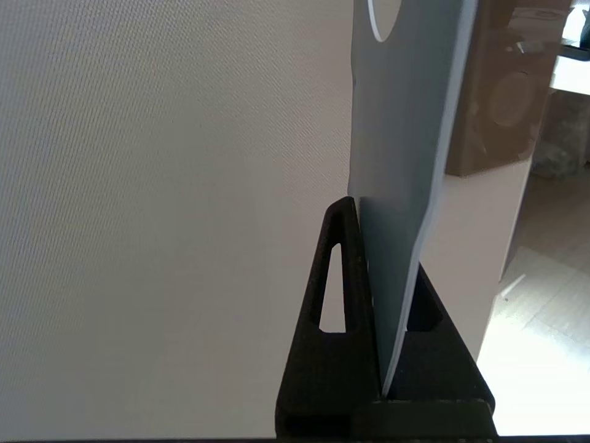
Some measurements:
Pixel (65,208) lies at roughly 20.2 centimeters from the camera.
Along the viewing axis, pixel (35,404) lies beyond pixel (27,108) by 7.9 centimeters.
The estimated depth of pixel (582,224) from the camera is 148.1 centimeters.
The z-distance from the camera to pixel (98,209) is 20.7 centimeters.
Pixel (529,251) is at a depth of 140.5 centimeters.
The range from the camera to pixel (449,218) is 31.1 centimeters.
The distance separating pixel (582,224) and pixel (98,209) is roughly 176.2 centimeters.
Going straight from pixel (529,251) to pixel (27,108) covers 157.3 centimeters.
